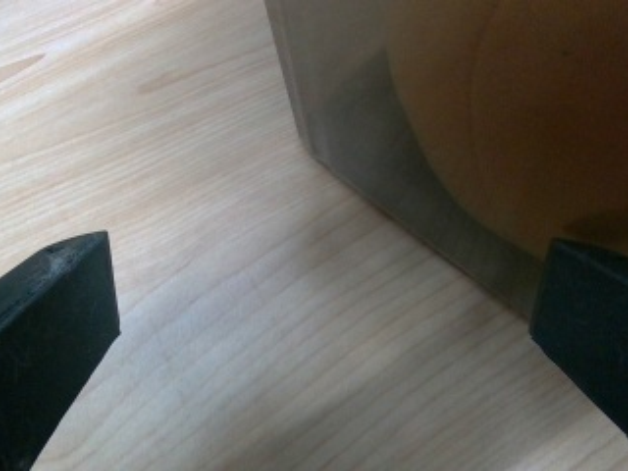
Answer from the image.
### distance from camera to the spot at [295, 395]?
13.2 centimeters

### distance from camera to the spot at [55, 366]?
6.5 centimeters

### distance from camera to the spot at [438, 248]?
14.9 centimeters

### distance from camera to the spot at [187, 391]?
13.4 centimeters

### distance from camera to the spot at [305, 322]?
14.3 centimeters

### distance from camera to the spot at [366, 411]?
13.0 centimeters

